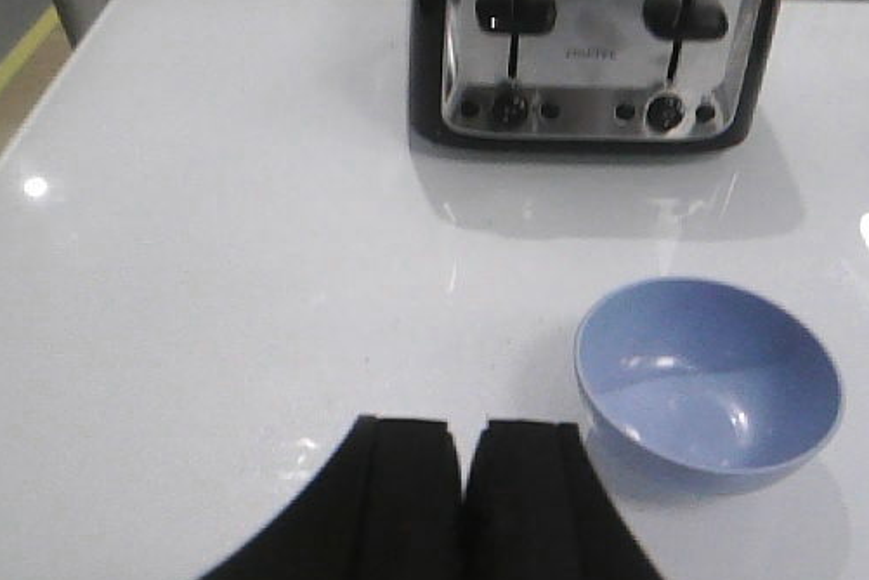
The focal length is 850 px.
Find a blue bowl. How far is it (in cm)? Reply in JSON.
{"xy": [699, 374], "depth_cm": 49.4}
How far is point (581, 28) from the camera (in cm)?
59.5
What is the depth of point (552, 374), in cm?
50.3
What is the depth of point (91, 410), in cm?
47.8
